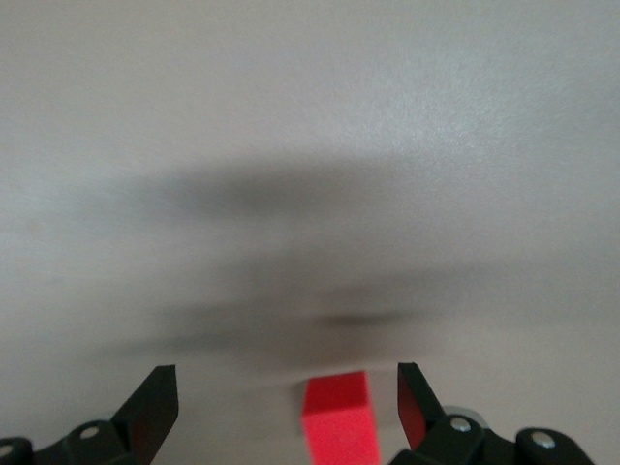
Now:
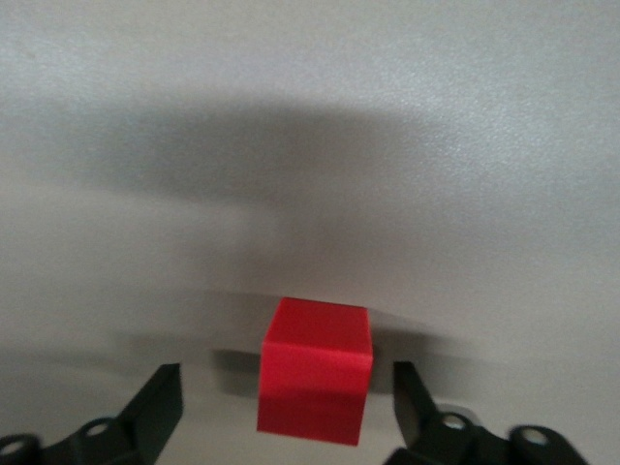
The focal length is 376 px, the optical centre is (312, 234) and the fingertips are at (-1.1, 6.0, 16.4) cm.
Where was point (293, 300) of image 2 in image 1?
[316, 380]
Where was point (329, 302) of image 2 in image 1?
[339, 374]
